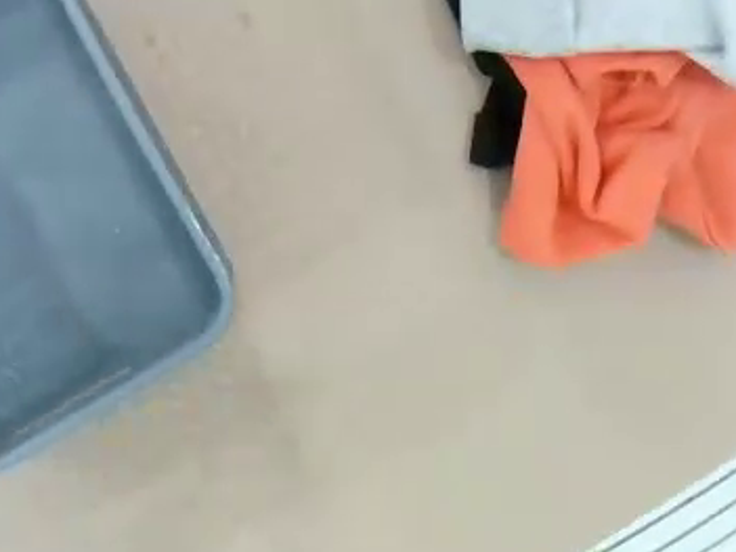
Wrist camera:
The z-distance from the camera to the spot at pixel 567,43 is 369 millimetres.
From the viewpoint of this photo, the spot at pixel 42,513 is 448 millimetres away.
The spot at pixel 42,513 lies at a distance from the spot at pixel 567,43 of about 424 millimetres.
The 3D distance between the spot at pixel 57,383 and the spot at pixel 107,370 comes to 35 millimetres.
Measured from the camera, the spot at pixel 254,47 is 440 millimetres away.
